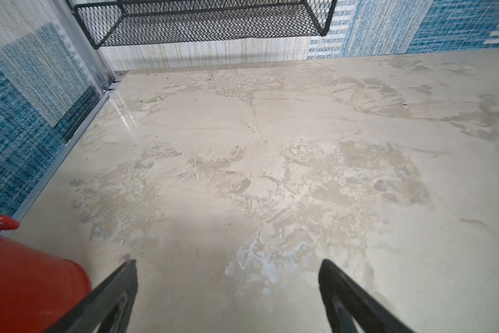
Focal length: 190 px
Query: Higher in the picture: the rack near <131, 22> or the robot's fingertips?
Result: the rack near <131, 22>
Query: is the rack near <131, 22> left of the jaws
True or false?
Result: true
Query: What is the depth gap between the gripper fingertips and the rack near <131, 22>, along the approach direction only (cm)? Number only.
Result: 31.2
